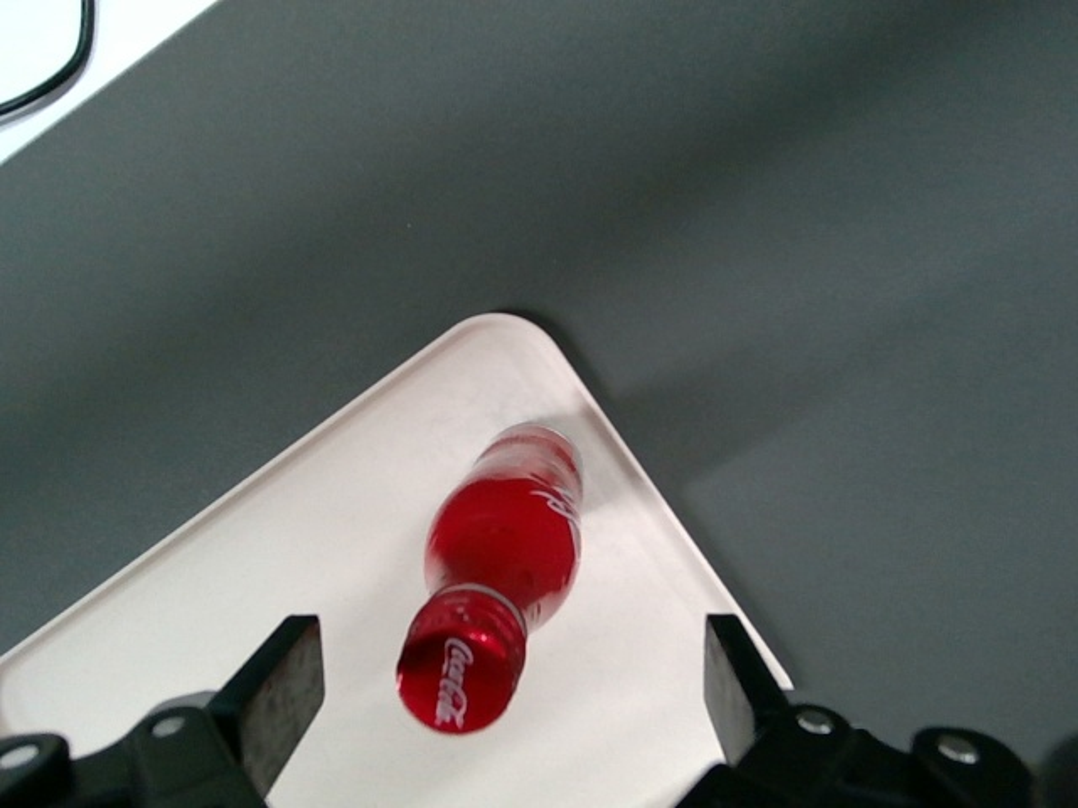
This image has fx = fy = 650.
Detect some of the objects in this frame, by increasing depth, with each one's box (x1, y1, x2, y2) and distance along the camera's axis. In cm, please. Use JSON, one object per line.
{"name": "red coca-cola bottle", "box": [398, 424, 583, 734], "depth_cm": 18.2}
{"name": "white plastic tray", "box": [0, 315, 741, 808], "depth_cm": 32.9}

